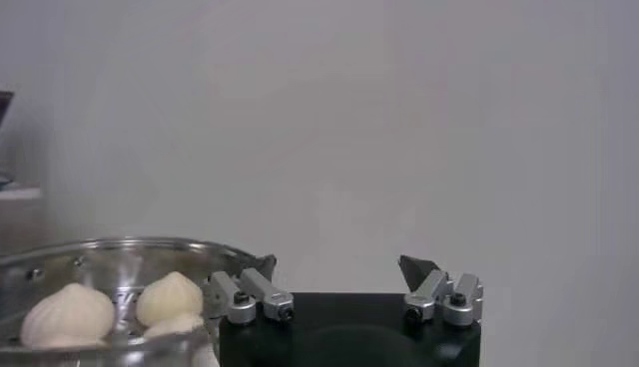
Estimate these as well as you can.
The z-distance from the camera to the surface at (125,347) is 21.6 centimeters.
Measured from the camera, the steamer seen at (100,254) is 42.8 centimeters away.
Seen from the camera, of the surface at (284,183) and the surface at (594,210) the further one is the surface at (284,183).
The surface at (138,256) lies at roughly 45.0 centimeters from the camera.
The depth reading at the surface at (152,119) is 78.9 centimeters.
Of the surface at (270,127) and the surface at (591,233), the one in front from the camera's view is the surface at (591,233).
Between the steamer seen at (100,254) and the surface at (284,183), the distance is 29.9 centimeters.
